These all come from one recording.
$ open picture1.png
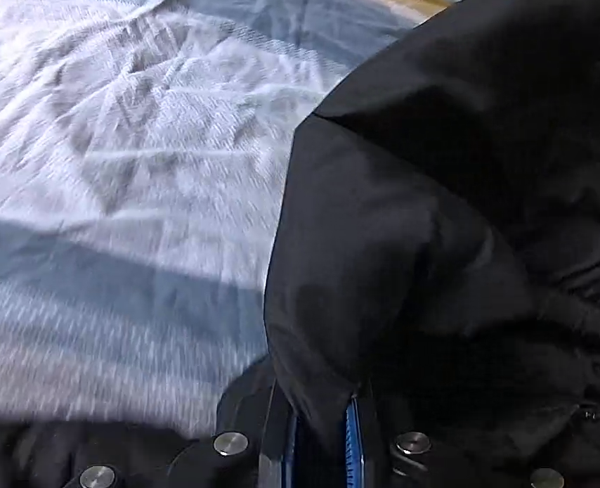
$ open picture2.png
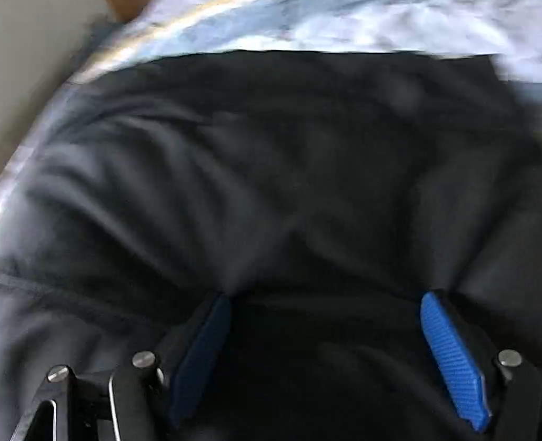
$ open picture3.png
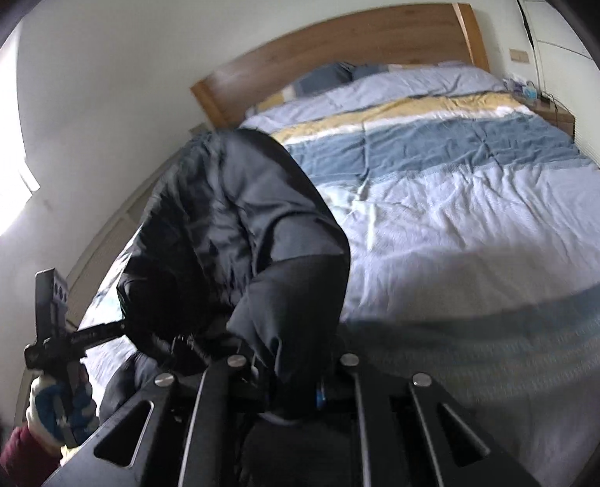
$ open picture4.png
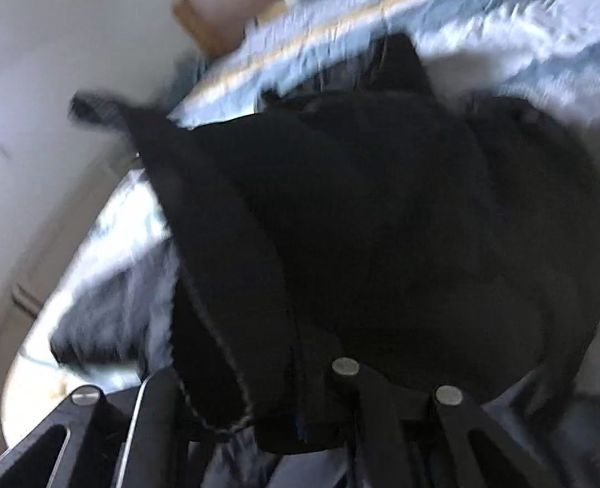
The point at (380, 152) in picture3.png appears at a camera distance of 55.0 cm.
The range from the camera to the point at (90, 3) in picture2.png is 130.6 cm.
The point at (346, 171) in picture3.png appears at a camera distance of 54.2 cm.
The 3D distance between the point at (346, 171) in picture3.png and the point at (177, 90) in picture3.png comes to 159.4 cm.
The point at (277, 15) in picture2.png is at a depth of 56.0 cm.
